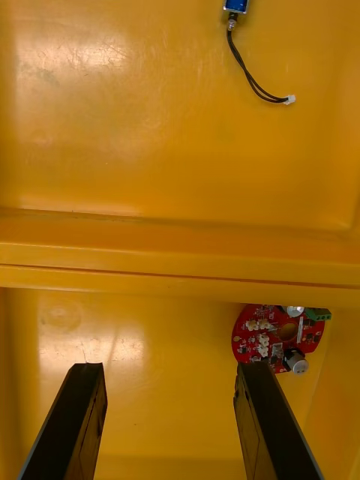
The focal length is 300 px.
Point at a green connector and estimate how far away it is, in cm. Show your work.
Location: (313, 313)
Edges: (306, 314), (331, 314)
Size in the image = 331 - 306 = 25 px
Real size ≈ 2.2 cm
Depth = focal length * real size / size in the image = 300 * 2.2 / 25 = 26.4 cm
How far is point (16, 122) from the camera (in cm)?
22.0
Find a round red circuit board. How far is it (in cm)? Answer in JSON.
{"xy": [255, 332], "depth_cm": 26.0}
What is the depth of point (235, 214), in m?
0.243
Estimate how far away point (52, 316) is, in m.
0.267
